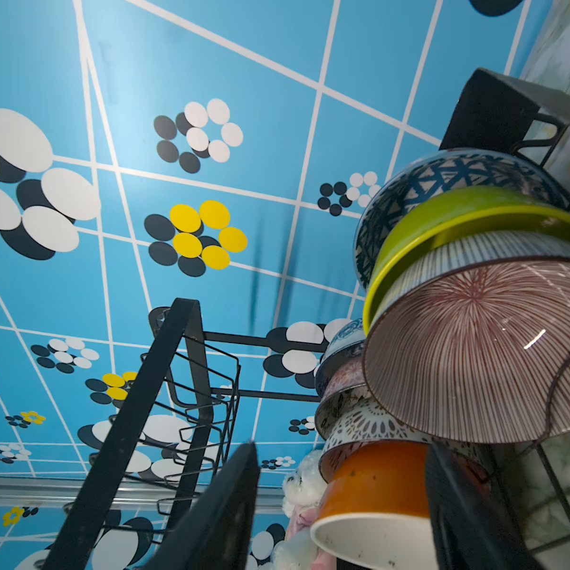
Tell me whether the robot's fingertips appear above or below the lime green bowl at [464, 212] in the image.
Below.
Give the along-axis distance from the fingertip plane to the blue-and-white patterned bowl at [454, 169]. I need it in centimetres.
9.6 centimetres.
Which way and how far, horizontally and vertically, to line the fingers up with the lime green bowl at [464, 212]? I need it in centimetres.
Right 5.2 centimetres / up 5.3 centimetres.
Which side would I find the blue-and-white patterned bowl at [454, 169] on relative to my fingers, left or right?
Right.
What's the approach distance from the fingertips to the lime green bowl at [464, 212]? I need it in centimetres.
6.2 centimetres.
